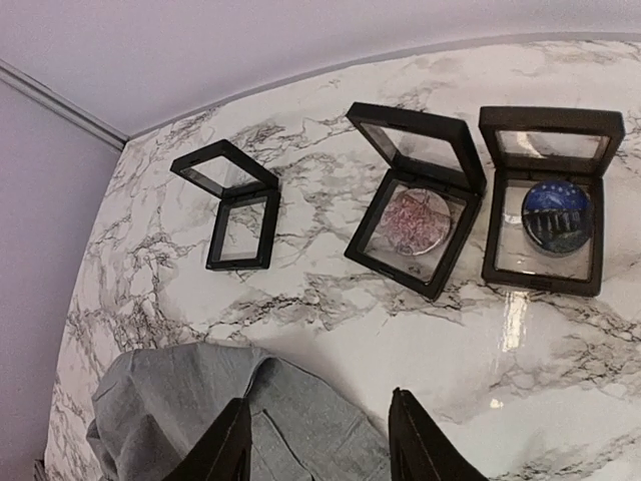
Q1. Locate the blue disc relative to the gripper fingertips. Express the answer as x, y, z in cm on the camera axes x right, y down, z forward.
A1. (13.4, -6.9, 6.4)

